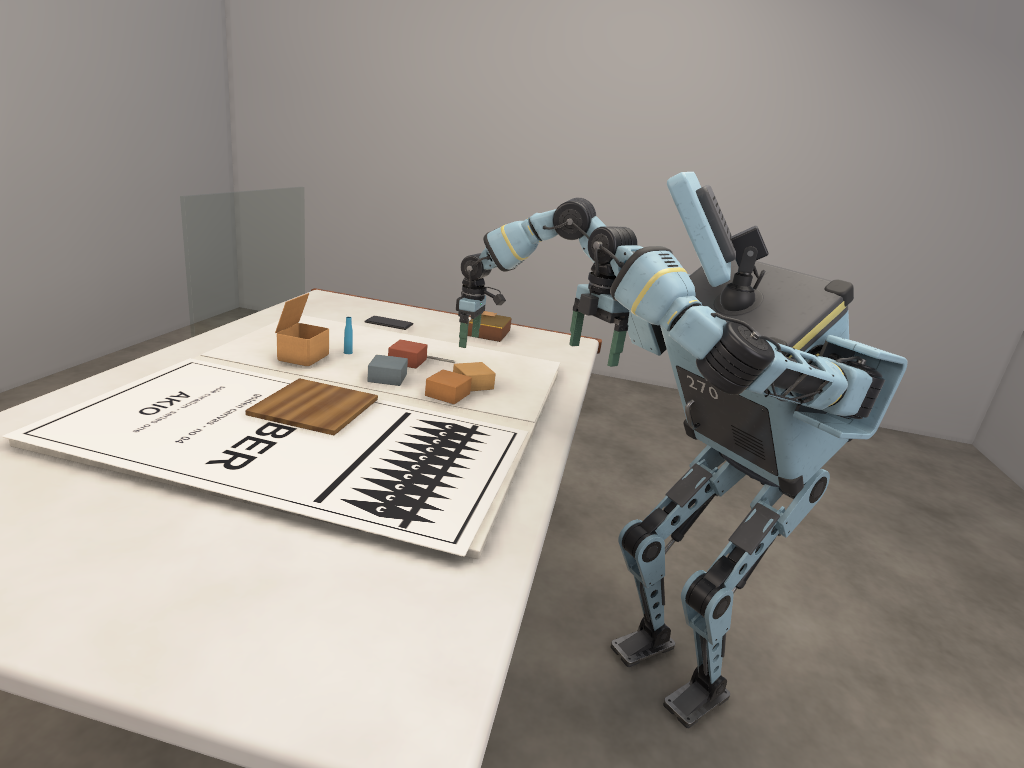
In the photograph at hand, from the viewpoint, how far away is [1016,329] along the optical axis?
352.2 centimetres

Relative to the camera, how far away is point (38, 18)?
8.984ft

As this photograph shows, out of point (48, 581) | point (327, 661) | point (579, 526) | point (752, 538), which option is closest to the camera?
point (327, 661)

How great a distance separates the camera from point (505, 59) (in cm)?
360.6

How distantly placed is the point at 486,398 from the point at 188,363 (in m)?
0.790

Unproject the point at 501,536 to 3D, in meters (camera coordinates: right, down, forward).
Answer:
(-0.019, 0.278, 1.102)

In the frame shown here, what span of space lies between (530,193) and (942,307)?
255.1 cm

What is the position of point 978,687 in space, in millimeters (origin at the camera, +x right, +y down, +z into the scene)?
(1467, 954, 1902)

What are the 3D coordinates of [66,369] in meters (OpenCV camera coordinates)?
(-2.373, -0.077, 3.221)

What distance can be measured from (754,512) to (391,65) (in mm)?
3480

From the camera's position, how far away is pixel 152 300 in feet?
12.201

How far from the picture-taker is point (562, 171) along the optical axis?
3754 mm

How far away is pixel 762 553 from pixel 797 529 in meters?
1.232

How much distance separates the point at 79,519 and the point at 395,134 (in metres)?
3.419

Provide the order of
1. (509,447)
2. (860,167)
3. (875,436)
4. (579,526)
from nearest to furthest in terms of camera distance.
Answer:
(509,447) → (579,526) → (860,167) → (875,436)

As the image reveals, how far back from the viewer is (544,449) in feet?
4.717

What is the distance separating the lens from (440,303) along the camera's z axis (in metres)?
4.222

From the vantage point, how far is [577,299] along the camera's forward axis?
3.941 ft

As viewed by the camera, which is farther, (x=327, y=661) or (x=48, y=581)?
(x=48, y=581)

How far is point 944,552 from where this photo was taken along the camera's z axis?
102.42 inches

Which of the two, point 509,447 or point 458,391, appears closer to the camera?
point 509,447

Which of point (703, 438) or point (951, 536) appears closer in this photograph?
point (703, 438)

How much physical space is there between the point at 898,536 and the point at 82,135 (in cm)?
435.2
